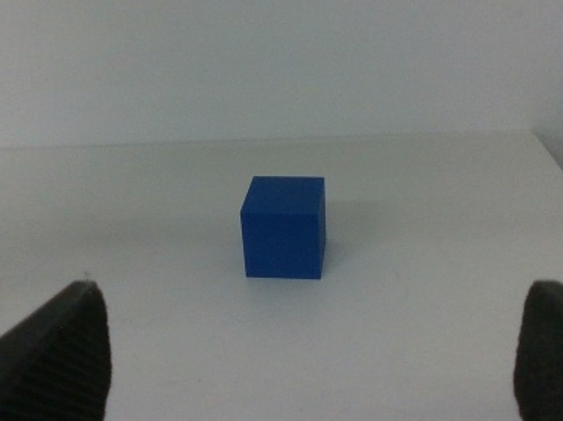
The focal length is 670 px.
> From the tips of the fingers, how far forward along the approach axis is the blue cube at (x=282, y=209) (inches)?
11.2 inches
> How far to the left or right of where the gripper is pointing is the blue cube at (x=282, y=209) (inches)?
0.2 inches to the left
